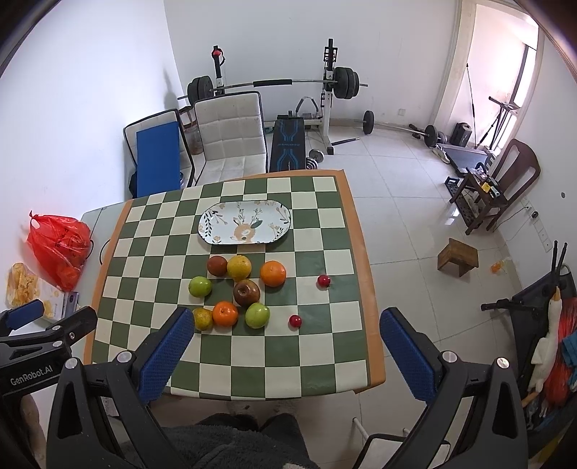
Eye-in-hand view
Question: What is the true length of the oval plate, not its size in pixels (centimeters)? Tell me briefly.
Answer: Physically, the oval plate is about 28.5 centimetres in length.

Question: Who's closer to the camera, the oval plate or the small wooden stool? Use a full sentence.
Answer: For the oval plate versus the small wooden stool, closer to the camera is the oval plate.

